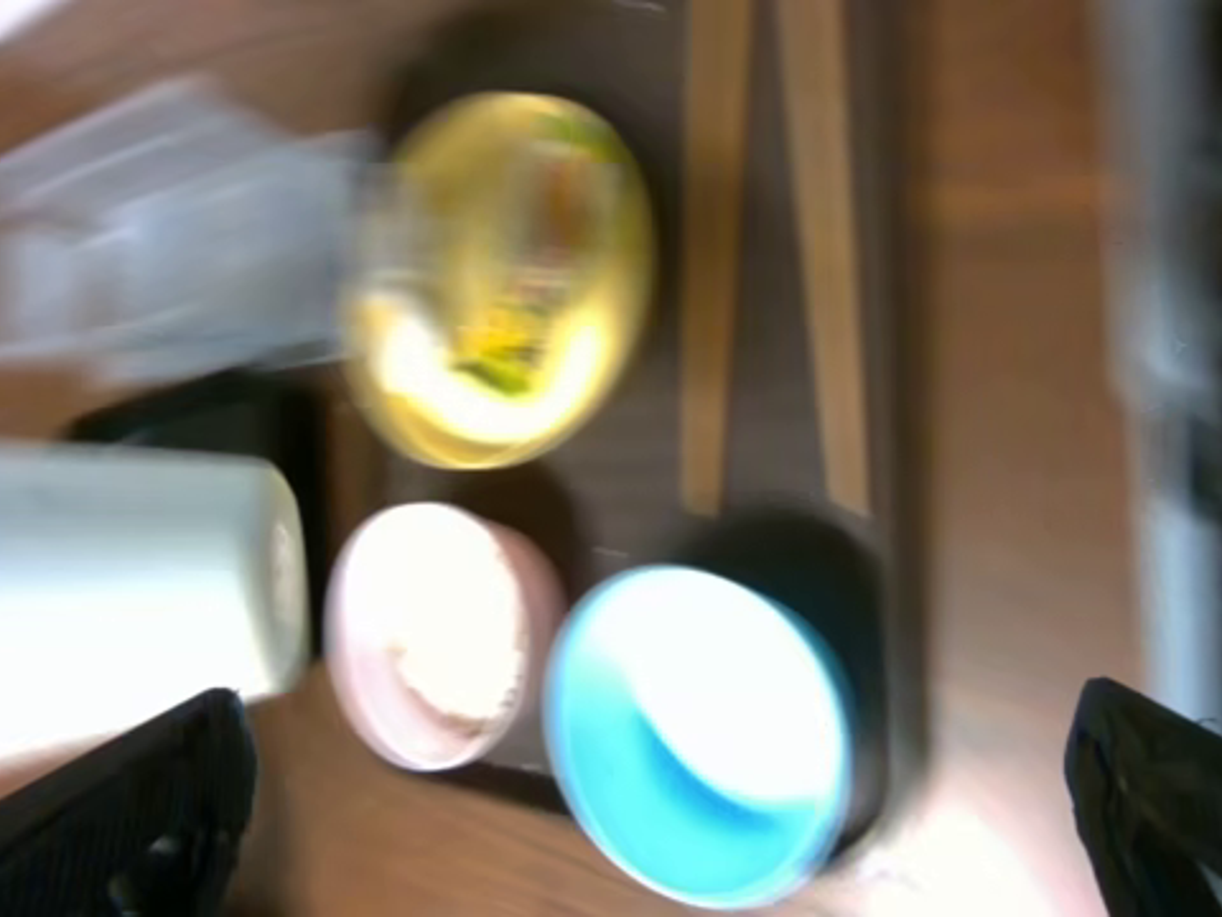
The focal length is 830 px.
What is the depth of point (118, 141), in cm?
48.5
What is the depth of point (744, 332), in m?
0.344
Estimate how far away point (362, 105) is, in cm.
49.5
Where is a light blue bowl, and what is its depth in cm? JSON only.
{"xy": [716, 849], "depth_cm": 31.8}
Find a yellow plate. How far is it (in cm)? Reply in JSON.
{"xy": [451, 421], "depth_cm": 43.3}
